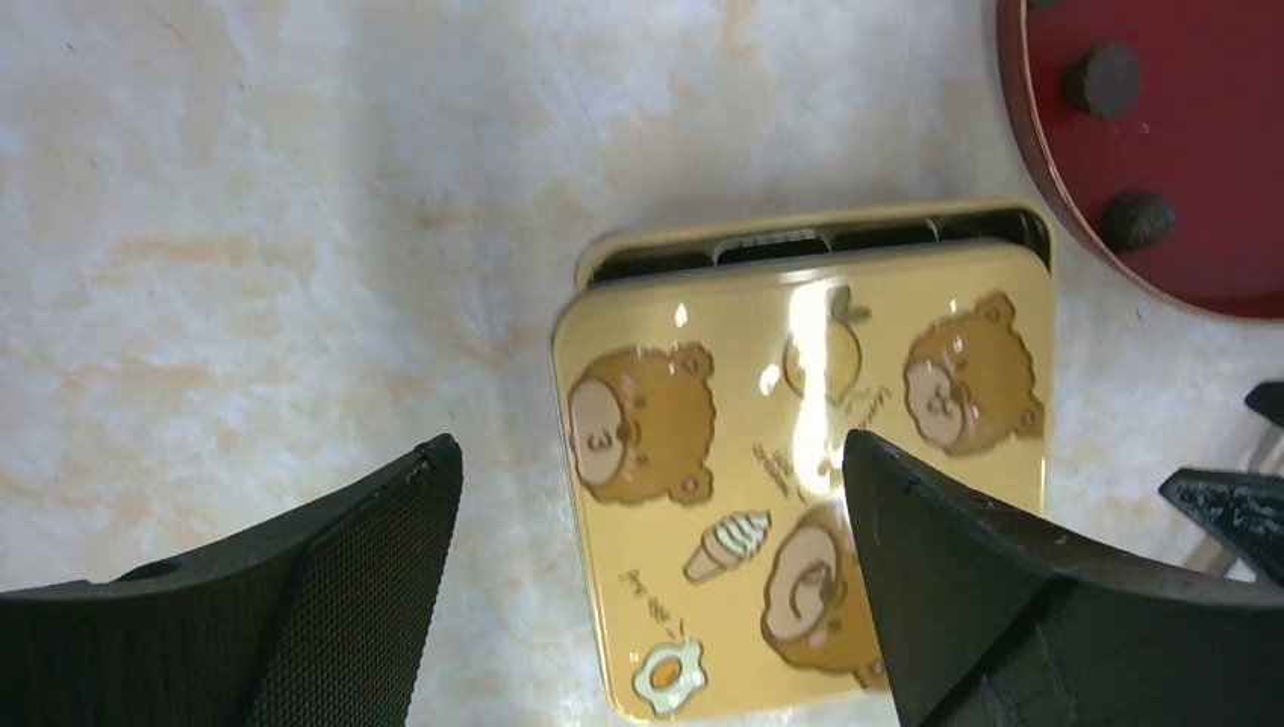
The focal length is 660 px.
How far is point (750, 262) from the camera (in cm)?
22.6
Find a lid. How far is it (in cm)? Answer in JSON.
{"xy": [724, 367], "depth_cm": 22.8}
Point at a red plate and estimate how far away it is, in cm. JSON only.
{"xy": [1192, 147], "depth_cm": 30.3}
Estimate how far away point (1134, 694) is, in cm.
6.1
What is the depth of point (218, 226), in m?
0.26
